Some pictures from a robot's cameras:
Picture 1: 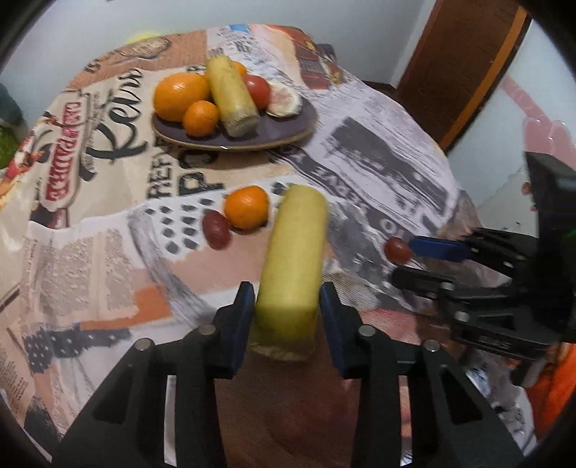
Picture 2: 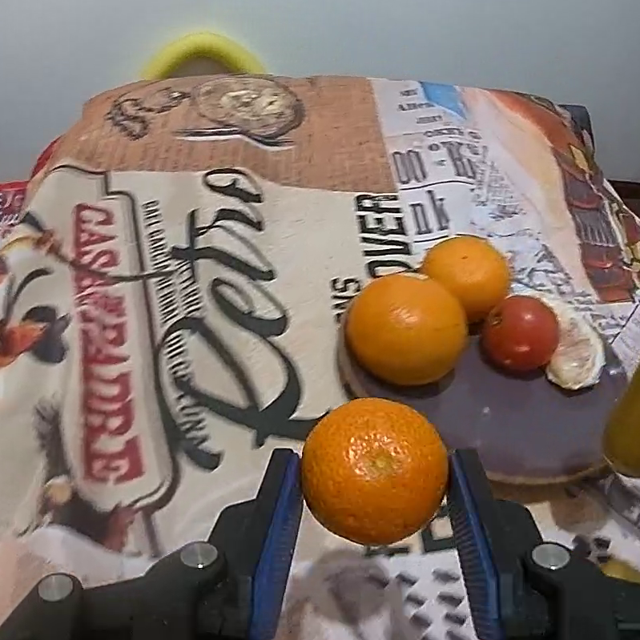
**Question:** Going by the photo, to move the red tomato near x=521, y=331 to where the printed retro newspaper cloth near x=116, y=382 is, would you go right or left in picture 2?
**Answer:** Left.

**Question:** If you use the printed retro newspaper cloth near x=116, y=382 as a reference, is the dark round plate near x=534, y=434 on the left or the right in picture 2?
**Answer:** Right.

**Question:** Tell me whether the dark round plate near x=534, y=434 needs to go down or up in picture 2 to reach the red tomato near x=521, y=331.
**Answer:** Up.

